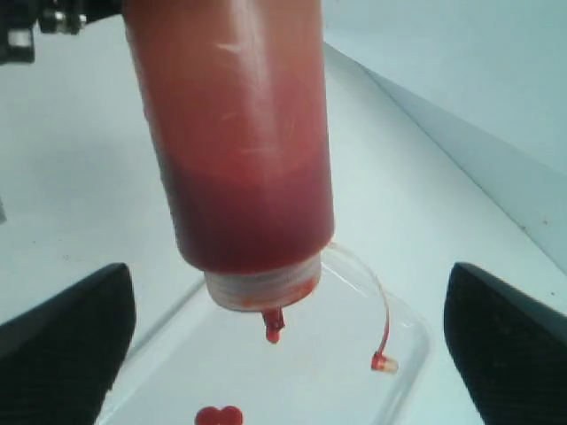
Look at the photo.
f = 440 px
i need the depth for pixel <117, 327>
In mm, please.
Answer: Estimated at 101 millimeters.
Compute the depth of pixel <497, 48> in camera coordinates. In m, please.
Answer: Depth: 0.412 meters.
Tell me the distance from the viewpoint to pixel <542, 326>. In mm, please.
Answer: Approximately 82 millimeters.
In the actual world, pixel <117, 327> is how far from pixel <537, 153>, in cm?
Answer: Approximately 40.4 centimeters.
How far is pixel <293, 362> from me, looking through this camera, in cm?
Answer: Depth: 36.6 centimeters.
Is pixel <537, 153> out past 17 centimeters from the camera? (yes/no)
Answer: Yes
